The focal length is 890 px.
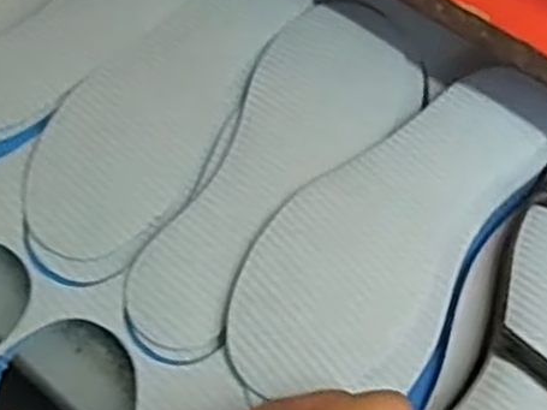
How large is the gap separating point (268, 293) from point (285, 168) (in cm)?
8.3

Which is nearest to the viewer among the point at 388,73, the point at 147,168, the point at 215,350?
the point at 215,350

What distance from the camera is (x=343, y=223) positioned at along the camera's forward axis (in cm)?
51.1

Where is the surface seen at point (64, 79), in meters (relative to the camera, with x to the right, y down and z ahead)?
(-0.130, -0.077, 0.536)

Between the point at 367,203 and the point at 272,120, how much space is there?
0.08 meters

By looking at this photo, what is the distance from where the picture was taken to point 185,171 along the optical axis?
523mm

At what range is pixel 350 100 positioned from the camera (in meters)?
0.56

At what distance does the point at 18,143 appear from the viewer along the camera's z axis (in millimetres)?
515

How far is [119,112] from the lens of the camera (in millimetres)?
534

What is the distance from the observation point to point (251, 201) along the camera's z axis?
1.698 feet

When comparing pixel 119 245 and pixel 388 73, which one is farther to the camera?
pixel 388 73

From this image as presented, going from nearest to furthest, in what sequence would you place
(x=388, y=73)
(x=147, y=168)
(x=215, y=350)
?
(x=215, y=350), (x=147, y=168), (x=388, y=73)

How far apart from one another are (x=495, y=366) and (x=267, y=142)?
17.6cm

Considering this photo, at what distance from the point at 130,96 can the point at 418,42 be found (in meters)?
0.19

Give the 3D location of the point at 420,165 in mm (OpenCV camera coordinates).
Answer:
(85, -24, 534)

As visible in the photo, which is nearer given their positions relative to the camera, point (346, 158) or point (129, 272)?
point (129, 272)

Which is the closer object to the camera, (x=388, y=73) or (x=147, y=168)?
(x=147, y=168)

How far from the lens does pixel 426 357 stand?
486mm

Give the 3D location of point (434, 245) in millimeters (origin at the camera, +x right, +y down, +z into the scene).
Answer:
(87, 21, 509)

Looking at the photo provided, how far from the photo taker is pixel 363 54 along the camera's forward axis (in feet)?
1.89

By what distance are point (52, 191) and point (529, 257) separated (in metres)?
0.27

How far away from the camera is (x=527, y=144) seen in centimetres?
54.8

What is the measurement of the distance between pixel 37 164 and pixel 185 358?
14.6cm
